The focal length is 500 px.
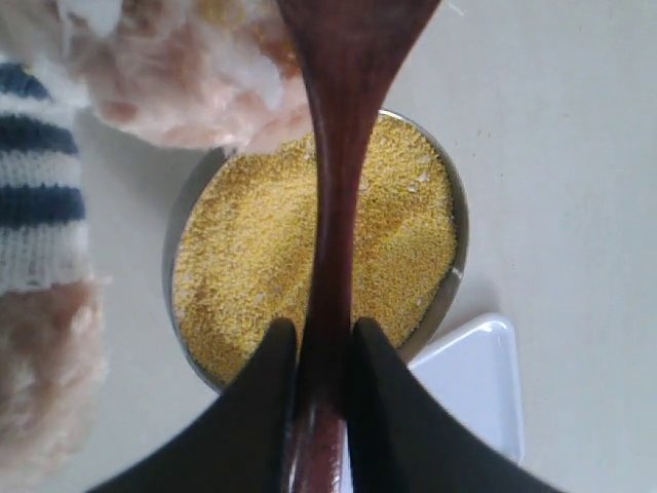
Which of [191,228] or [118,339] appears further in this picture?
[118,339]

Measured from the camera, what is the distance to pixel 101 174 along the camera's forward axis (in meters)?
0.235

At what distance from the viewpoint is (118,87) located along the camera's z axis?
0.343 feet

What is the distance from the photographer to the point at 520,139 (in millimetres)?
356

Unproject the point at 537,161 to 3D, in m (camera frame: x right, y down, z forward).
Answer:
(0.153, -0.046, 0.371)

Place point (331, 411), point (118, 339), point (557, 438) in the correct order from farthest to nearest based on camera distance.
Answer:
point (557, 438) > point (118, 339) > point (331, 411)

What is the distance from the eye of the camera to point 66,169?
4.62 inches

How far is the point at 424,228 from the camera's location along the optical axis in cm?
25.3

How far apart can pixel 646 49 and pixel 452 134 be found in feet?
0.629

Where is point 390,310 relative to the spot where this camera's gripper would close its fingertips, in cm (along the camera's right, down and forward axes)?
(3.4, 1.3, 14.3)

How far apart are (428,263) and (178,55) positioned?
188 mm

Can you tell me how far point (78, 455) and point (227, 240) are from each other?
0.161 meters

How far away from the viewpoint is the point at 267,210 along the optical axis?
0.214 metres

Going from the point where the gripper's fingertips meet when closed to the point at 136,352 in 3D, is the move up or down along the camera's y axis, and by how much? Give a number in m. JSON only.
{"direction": "down", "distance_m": 0.035}

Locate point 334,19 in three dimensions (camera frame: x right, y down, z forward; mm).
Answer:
(1, -39, 96)

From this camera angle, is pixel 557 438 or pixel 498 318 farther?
pixel 557 438

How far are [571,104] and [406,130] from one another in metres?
0.206

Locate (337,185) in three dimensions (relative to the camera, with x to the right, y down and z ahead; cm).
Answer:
(0.2, -0.8, 10.3)

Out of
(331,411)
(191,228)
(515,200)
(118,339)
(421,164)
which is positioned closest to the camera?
(331,411)

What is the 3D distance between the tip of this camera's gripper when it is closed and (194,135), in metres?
0.064

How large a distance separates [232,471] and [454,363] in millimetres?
356

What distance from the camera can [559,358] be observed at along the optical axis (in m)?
0.462

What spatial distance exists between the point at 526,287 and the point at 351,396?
340mm

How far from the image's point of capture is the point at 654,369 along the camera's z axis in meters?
0.555

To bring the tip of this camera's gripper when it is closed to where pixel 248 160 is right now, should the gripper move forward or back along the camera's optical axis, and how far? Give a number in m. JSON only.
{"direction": "forward", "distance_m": 0.081}

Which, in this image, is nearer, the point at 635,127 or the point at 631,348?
the point at 635,127

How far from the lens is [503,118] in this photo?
13.49 inches
